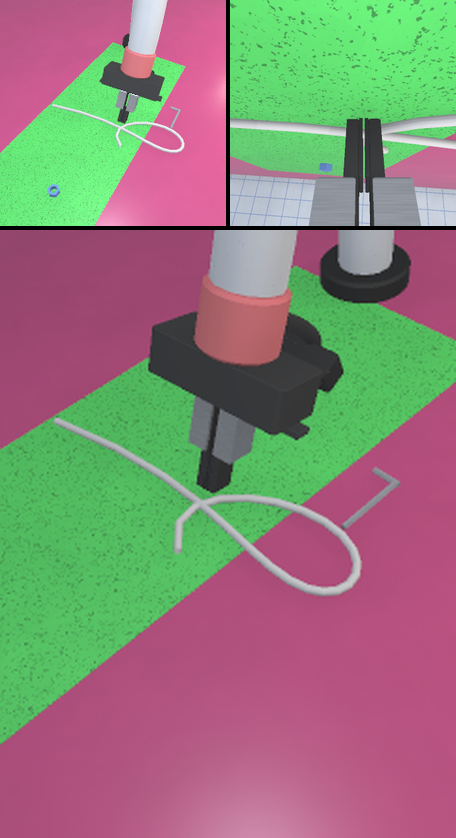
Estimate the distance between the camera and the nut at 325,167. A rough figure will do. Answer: 297 mm
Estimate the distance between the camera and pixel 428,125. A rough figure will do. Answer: 101 mm
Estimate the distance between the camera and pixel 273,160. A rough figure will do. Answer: 316 mm
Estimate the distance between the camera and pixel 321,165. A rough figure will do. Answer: 301 mm
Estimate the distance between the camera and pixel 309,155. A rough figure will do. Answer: 248 mm
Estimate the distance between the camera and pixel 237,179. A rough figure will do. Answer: 731 mm
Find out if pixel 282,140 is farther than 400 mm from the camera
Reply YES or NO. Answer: NO
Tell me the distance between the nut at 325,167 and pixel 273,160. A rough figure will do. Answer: 85 mm
